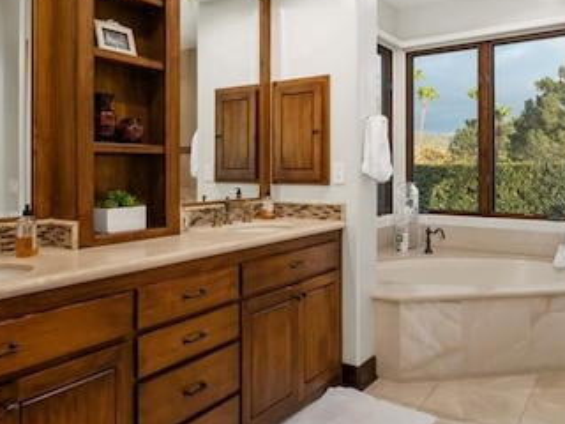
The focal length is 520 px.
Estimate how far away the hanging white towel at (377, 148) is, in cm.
292.2
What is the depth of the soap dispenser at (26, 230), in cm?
183.5
